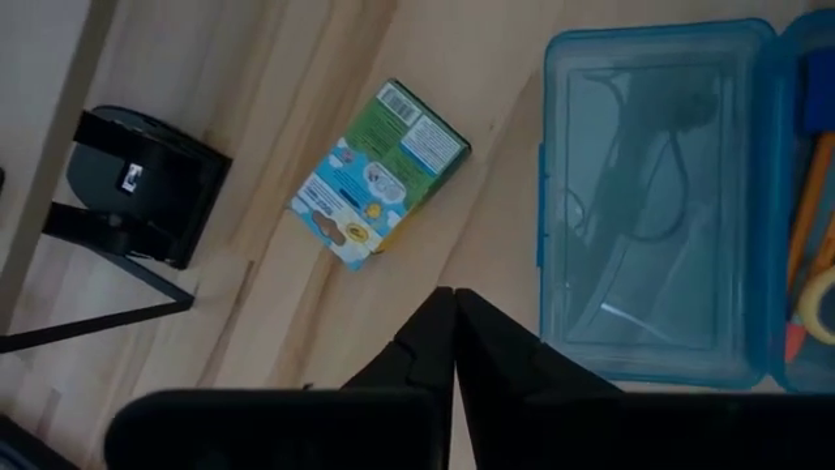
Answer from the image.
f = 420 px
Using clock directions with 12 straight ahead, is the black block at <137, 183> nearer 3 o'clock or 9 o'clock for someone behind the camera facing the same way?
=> 9 o'clock
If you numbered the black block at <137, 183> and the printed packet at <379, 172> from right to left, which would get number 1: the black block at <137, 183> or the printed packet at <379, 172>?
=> the printed packet
